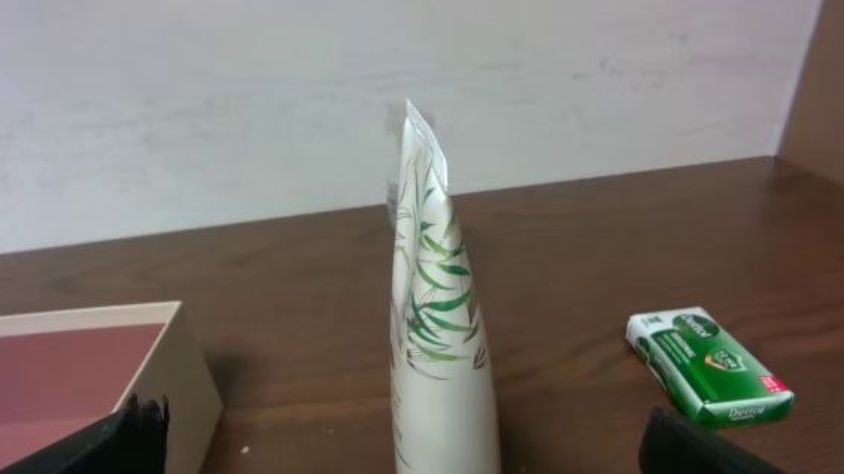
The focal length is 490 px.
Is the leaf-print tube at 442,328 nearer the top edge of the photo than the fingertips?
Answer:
Yes.
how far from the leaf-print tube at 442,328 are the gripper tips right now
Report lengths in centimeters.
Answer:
About 7.4 cm.
